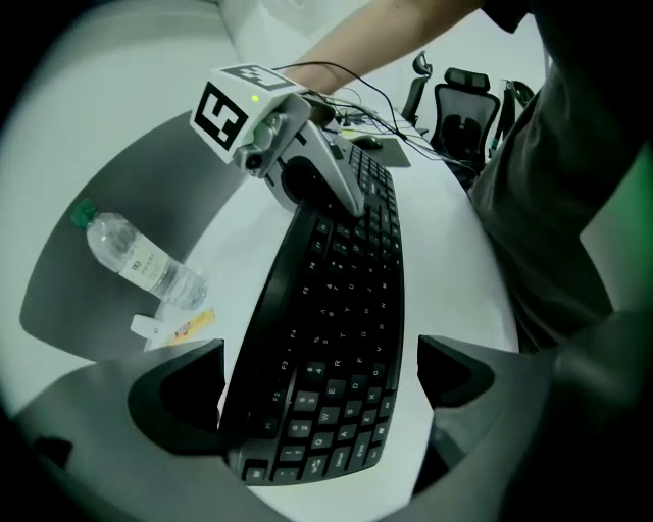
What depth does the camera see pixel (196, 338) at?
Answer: approximately 18.3 cm
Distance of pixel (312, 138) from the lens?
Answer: approximately 12.4 cm
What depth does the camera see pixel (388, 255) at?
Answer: approximately 16.1 cm
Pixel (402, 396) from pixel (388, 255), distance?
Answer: approximately 15.1 cm
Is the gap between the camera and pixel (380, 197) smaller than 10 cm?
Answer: no
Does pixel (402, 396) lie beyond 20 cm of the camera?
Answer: no
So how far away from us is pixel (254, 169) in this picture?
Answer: approximately 14.4 cm
